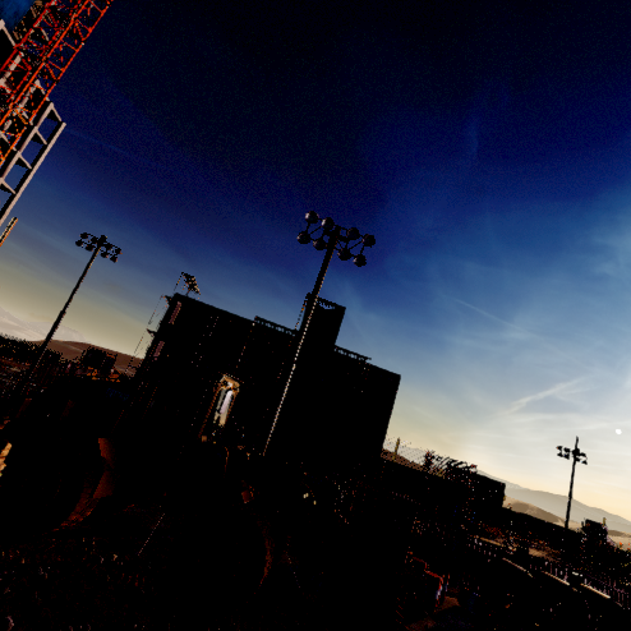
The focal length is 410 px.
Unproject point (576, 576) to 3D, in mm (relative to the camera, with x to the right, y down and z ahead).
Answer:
(16007, 15838, 25288)

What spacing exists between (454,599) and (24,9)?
218 feet

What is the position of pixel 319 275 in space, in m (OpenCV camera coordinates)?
(0.20, -1.62, 15.69)

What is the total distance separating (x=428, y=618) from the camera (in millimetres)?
11820

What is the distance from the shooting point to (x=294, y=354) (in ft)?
48.8

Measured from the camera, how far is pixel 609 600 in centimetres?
1442

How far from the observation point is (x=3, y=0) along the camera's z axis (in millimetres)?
42900

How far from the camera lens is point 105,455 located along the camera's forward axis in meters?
9.18

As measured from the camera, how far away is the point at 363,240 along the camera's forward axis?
15.5 metres

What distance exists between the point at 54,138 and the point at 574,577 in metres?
72.3

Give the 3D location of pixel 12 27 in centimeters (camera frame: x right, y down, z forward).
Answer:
(-3388, -3243, 4526)

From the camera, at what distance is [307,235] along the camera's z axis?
51.1 feet

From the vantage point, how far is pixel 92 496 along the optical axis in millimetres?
8795

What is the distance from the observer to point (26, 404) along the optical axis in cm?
1023
